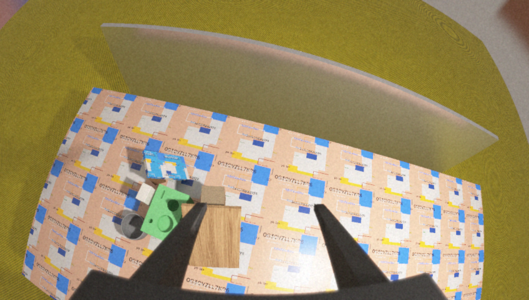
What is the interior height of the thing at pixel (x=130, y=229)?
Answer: Roughly 0.045 meters
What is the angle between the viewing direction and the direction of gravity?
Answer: Roughly 26°
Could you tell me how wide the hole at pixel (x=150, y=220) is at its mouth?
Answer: Roughly 0.012 meters
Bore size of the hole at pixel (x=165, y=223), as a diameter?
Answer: Roughly 0.041 meters
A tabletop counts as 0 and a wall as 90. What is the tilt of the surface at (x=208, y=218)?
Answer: Roughly 46°
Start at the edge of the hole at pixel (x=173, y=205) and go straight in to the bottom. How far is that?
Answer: Roughly 0.038 meters
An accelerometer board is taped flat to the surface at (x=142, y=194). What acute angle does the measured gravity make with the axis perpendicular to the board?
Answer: Roughly 0°
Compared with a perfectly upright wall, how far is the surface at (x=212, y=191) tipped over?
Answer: Roughly 90°
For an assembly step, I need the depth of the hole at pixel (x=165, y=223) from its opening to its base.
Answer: Roughly 0.015 meters
